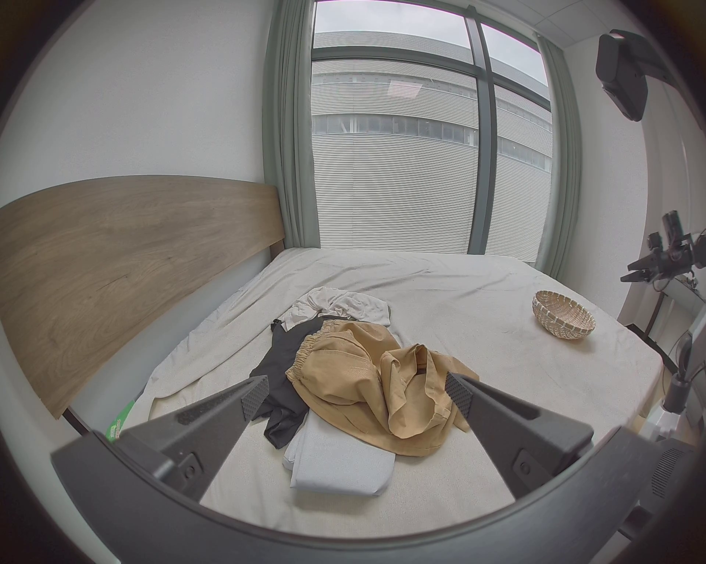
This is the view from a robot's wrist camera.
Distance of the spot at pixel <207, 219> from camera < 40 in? yes
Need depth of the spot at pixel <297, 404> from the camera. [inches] About 11.5 in from the camera.
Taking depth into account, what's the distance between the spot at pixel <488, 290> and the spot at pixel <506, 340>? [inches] approx 14.6 in
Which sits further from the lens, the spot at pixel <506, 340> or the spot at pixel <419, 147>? The spot at pixel <419, 147> sits farther back.
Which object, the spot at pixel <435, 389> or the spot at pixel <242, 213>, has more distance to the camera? Probably the spot at pixel <242, 213>.
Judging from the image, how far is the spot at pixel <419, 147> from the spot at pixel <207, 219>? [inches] The distance is about 58.0 in.
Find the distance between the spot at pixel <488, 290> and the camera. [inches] Looks like 30.6 in.
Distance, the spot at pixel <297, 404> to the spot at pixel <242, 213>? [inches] Around 35.3 in, point to point.
